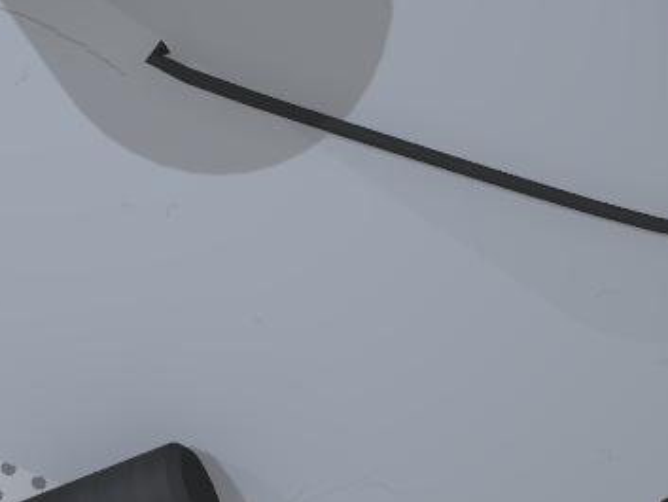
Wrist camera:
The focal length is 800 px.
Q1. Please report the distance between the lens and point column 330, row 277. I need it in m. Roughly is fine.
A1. 0.19

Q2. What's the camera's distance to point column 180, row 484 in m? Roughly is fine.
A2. 0.18

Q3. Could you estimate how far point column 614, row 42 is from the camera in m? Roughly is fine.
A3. 0.18

